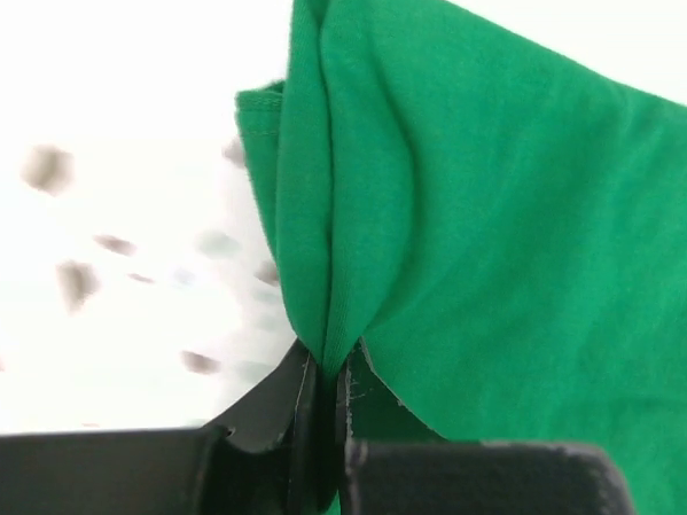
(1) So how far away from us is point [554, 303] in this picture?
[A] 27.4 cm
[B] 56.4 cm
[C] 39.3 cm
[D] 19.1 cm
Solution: D
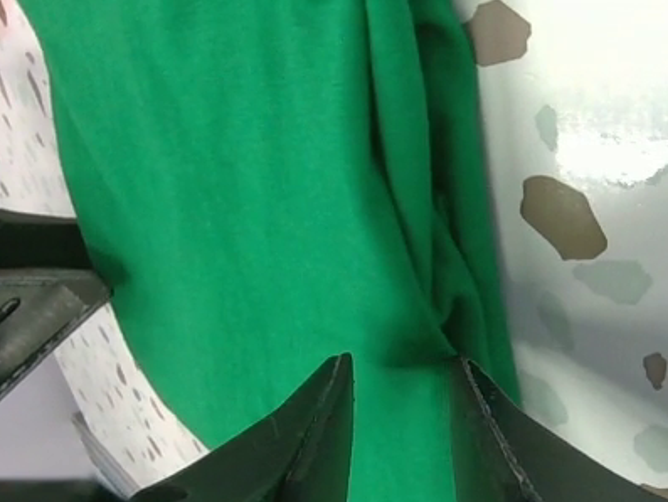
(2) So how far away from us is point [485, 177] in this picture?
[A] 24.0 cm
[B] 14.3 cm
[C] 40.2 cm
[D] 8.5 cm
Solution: B
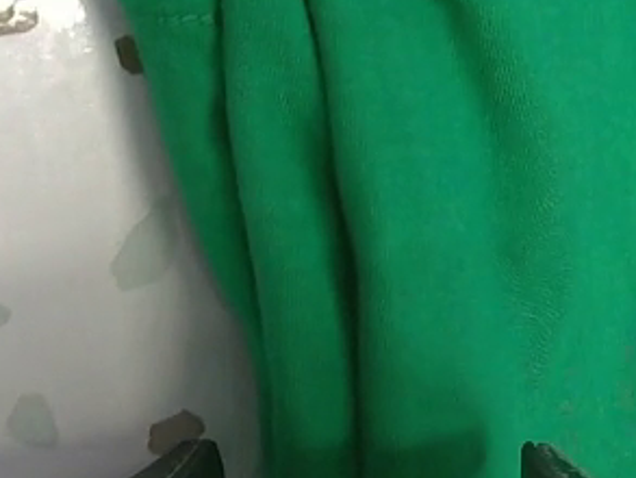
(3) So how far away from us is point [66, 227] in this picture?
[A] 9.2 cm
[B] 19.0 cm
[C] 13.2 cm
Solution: C
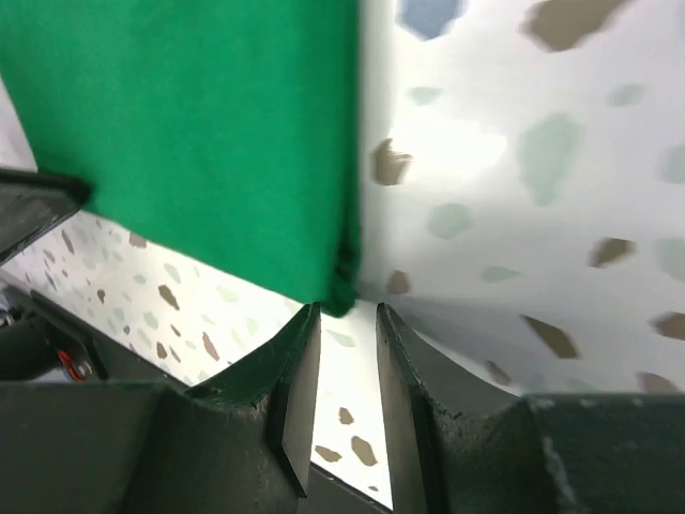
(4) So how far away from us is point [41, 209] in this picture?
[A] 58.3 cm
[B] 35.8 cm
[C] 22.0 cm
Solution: C
